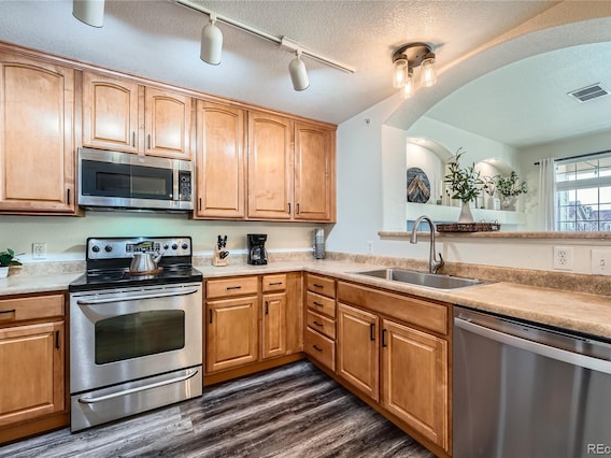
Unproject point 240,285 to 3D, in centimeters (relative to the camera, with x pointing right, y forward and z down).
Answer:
(-52, 233, 46)

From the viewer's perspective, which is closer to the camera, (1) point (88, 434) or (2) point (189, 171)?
(1) point (88, 434)

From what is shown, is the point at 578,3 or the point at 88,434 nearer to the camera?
the point at 578,3

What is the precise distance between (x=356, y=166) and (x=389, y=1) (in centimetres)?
157

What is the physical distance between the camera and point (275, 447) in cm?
161

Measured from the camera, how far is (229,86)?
7.66 ft

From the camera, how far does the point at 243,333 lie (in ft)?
7.68

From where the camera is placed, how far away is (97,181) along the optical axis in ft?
6.84

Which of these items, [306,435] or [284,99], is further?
[284,99]

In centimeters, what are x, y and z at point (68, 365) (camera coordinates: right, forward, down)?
(-143, 177, 82)

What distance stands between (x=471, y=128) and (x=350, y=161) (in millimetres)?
2245

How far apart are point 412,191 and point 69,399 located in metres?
3.62

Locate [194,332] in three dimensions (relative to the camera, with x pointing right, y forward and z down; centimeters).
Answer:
(-80, 210, 75)

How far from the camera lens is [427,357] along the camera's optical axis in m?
1.50

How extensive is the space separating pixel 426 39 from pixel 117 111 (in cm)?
218

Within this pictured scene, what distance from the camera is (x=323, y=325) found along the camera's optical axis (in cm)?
236

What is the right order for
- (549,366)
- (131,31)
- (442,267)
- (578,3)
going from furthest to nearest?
(442,267) → (131,31) → (578,3) → (549,366)

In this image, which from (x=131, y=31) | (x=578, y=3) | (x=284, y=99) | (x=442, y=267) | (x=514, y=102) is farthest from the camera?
(x=514, y=102)

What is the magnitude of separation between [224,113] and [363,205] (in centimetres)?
154

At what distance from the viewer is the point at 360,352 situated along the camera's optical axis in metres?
1.95

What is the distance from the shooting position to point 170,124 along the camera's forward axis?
235cm

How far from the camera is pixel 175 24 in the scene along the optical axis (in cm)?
162

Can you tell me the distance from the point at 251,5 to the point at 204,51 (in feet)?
1.08
